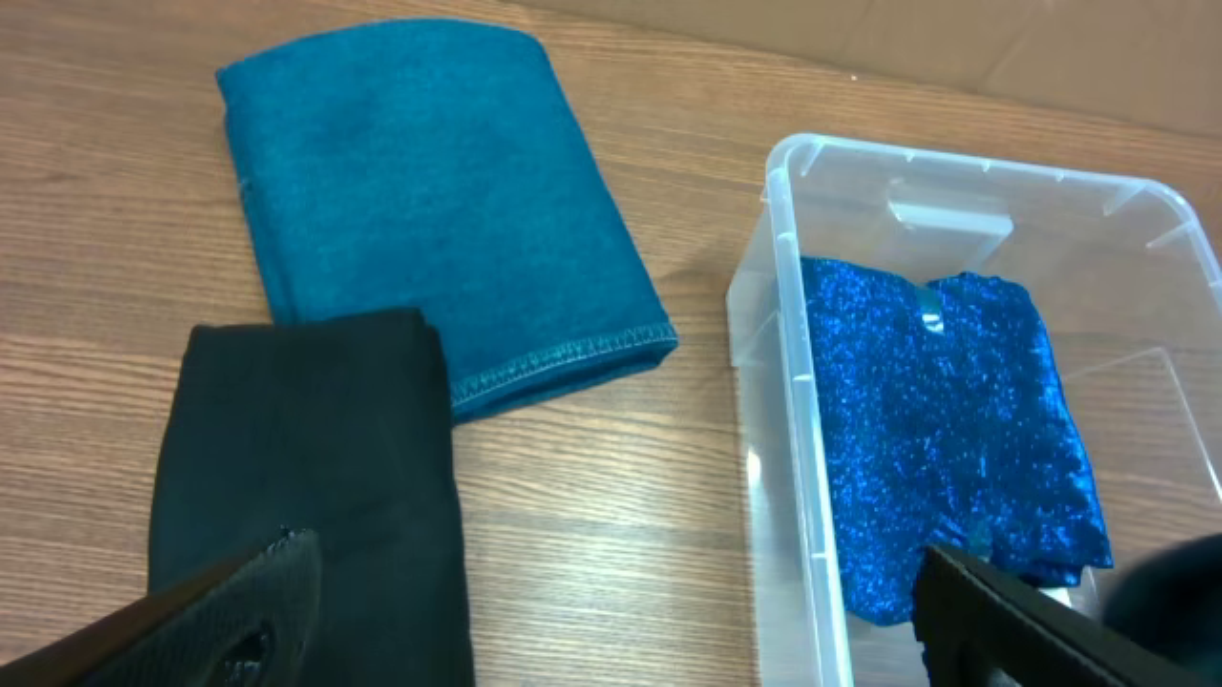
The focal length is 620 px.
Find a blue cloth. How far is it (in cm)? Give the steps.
Position in the image: (426, 199)
Edge pixels: (260, 266), (595, 168)
Size in the image = √((595 - 260)² + (266 - 168)²) = 349 px
True size ≈ 22.6 cm
Depth = focal length · true size / size in the image = 620 · 22.6 / 349 = 40.1 cm
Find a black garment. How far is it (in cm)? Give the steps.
Position in the image: (308, 432)
Edge pixels: (151, 520), (454, 496)
Size in the image = √((454 - 151)² + (520 - 496)²) = 304 px
True size ≈ 14.1 cm
Depth = focal length · true size / size in the image = 620 · 14.1 / 304 = 28.8 cm
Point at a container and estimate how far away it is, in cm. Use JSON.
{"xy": [919, 212], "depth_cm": 39.4}
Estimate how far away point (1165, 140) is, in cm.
62.5
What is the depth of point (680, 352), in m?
0.437
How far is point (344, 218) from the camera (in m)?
0.382
